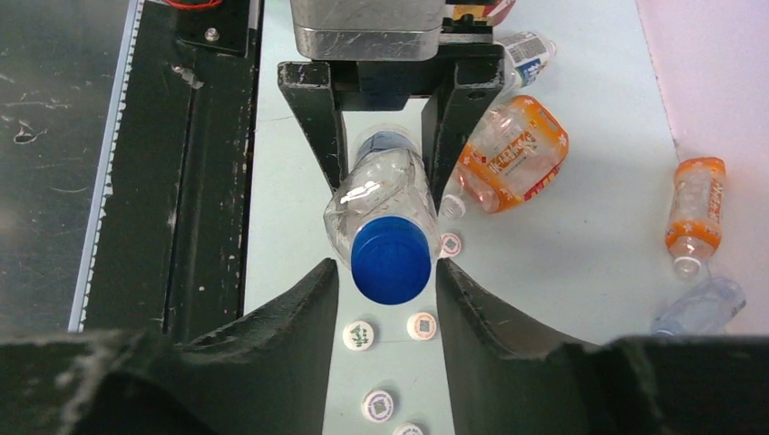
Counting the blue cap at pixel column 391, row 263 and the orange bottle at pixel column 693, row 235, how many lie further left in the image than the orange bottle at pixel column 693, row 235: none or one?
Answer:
one
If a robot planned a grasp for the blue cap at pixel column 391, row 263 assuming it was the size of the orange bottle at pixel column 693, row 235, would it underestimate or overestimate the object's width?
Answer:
overestimate
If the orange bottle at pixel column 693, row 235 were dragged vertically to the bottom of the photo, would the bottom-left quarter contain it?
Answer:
no
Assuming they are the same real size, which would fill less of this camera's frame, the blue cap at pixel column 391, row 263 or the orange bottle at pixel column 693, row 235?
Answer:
the orange bottle
